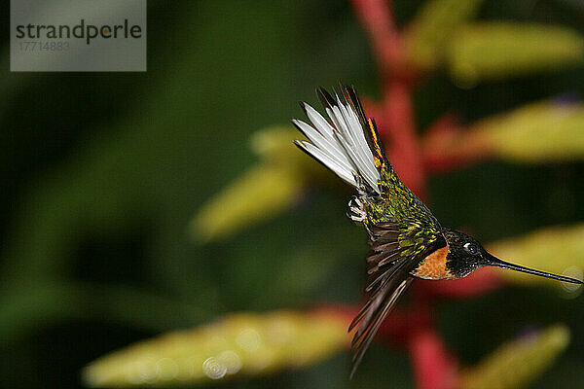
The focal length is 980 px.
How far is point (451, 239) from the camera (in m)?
0.333
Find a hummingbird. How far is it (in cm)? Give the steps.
Position in the image: (388, 214)
Edge pixels: (318, 88), (426, 278)
Apparent span = √((426 − 318)² + (278 − 88)²) = 219 px
Physical span ≈ 7.2 cm
Depth = focal length × physical span ÷ apparent span = 980 × 7.2 ÷ 219 = 32.2 cm
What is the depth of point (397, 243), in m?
0.325
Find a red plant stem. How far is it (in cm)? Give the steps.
Position in the image: (403, 134)
Edge pixels: (391, 78), (420, 196)
Apparent span = √((420 − 391)² + (196 − 78)²) = 122 px
Physical span ≈ 5.4 cm
Depth = focal length × physical span ÷ apparent span = 980 × 5.4 ÷ 122 = 43.4 cm
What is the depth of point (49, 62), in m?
0.540
